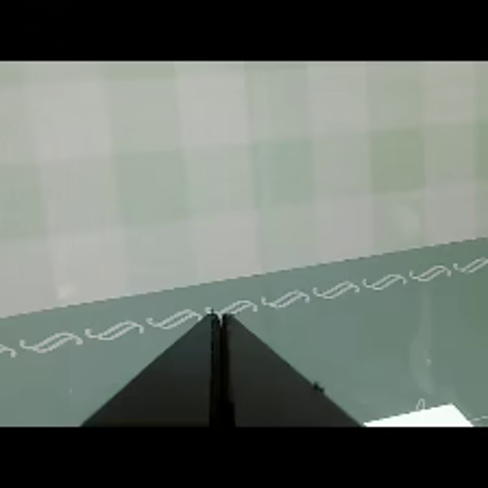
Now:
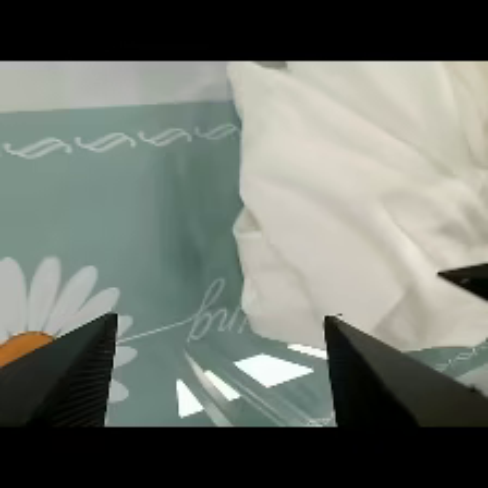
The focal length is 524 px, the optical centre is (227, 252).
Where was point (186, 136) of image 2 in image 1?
[307, 296]
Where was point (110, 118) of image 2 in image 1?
[238, 288]
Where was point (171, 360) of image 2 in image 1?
out of view
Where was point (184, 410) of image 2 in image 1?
out of view
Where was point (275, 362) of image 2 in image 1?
out of view
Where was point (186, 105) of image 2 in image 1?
[308, 269]
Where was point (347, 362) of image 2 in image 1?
on the gripper
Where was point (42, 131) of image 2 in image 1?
[180, 305]
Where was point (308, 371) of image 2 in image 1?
out of view
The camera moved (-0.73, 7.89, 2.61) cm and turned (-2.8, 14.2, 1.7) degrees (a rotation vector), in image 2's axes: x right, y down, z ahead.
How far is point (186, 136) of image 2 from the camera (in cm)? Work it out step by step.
In image 1: (307, 296)
Lens distortion: small
With the camera's turn undone = (307, 296) rotated by (2.8, -14.2, -1.7) degrees = (177, 270)
Disparity in y = 270 − 136 = 134 px
Pixels from centre = 270 − 252 = 18 px
Depth = (focal length × move down − pixels from centre × move ahead) / disparity = (524 × 7.89 − 18 × 2.61) / 134 = (4134.36 − 46.98) / 134 = 4087.38 / 134 = 30.5 cm
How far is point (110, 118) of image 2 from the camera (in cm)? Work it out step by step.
In image 1: (238, 288)
Lens distortion: small
With the camera's turn undone = (238, 288) rotated by (2.8, -14.2, -1.7) degrees = (107, 264)
Disparity in y = 264 − 118 = 146 px
Pixels from centre = 264 − 252 = 12 px
Depth = (focal length × move down − pixels from centre × move ahead) / disparity = (524 × 7.89 − 12 × 2.61) / 146 = (4134.36 − 31.32) / 146 = 4103.04 / 146 = 28.1 cm
